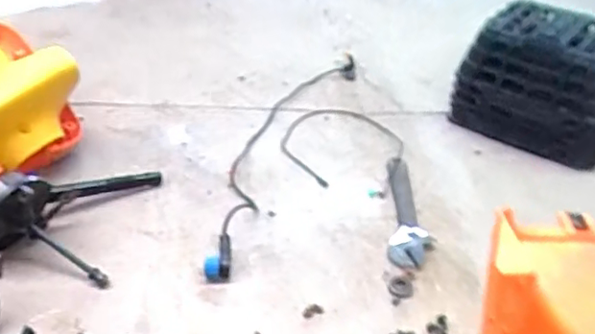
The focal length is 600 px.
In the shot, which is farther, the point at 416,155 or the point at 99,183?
the point at 416,155

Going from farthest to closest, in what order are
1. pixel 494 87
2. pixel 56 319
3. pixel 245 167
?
pixel 494 87, pixel 245 167, pixel 56 319

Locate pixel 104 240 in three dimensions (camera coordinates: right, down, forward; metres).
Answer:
(-0.300, 0.114, 0.933)

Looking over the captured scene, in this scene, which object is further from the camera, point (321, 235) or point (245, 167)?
point (245, 167)

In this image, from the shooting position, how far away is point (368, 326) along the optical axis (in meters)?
0.802

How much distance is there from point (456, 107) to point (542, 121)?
170mm

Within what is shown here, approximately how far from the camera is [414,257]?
0.913 meters

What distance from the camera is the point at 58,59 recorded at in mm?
1080

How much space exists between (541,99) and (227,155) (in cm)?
61.4

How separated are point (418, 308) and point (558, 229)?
18.43 inches

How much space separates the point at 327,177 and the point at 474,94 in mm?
362

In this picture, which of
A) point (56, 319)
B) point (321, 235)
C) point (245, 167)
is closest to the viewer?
point (56, 319)

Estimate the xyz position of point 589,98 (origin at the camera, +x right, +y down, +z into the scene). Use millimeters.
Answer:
(542, -127, 1114)

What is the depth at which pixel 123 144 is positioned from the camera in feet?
3.904

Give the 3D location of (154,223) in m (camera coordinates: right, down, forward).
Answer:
(-0.230, 0.090, 0.963)

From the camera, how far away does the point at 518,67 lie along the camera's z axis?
1.169 metres

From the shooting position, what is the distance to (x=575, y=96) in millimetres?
1122

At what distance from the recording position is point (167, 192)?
1025 mm

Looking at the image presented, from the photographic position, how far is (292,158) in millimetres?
1133

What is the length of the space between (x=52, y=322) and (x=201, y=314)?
189 millimetres

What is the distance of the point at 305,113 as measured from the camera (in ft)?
4.178

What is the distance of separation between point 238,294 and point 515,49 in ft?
2.376
